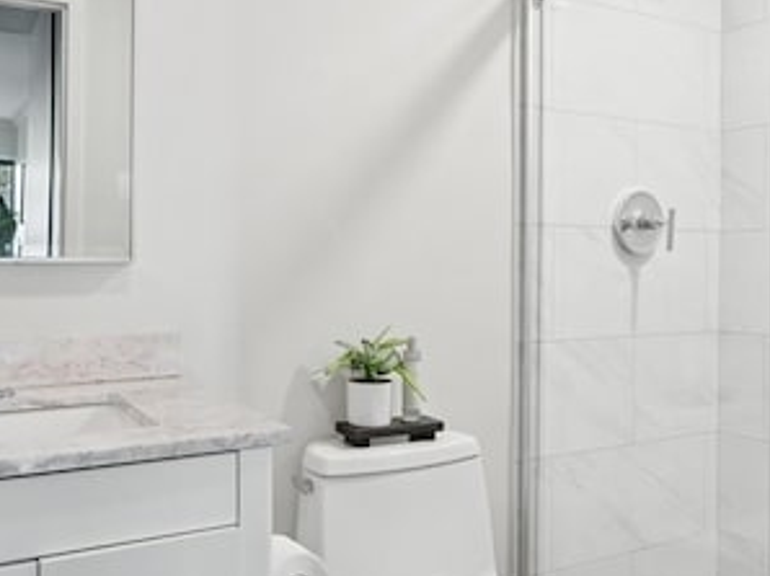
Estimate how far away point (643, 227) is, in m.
2.18
